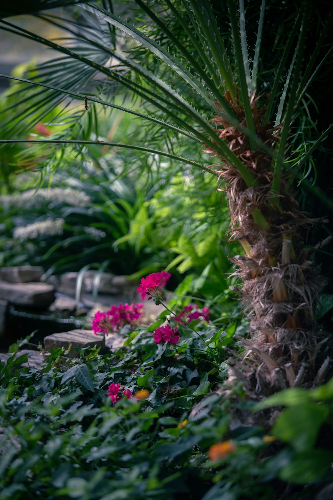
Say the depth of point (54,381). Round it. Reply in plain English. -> The distance from the camera to point (54,381) is 117 cm.
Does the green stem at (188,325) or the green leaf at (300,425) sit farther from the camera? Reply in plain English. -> Of the green stem at (188,325) and the green leaf at (300,425), the one sitting further away is the green stem.
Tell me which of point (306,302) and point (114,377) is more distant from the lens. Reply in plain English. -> Ranking point (306,302) and point (114,377) by depth, the farther comes out as point (114,377).
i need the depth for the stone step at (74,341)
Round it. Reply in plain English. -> The camera is separated from the stone step at (74,341) by 138 cm.
